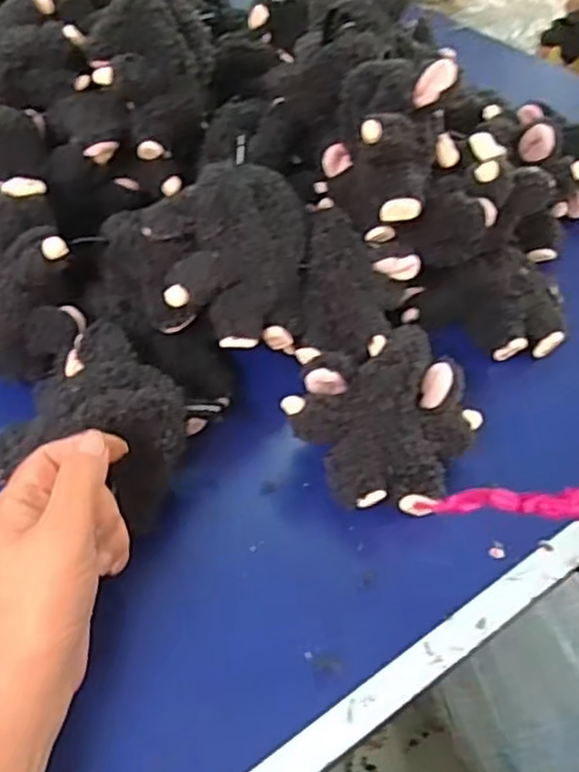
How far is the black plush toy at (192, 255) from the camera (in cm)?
47.1
